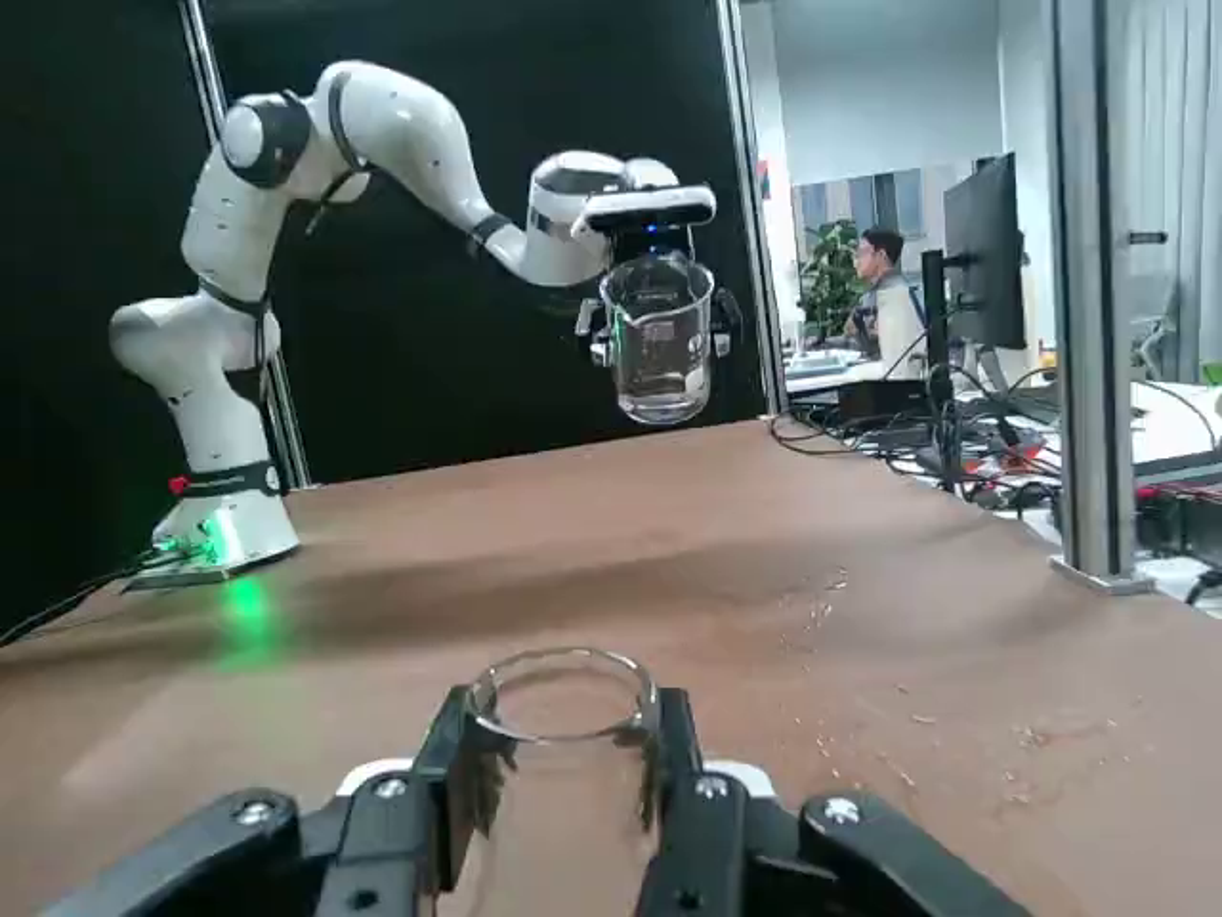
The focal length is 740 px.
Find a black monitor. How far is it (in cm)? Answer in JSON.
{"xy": [982, 205], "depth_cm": 134.9}
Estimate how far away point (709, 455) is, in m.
1.434
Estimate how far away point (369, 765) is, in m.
0.500
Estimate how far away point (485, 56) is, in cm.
161.4
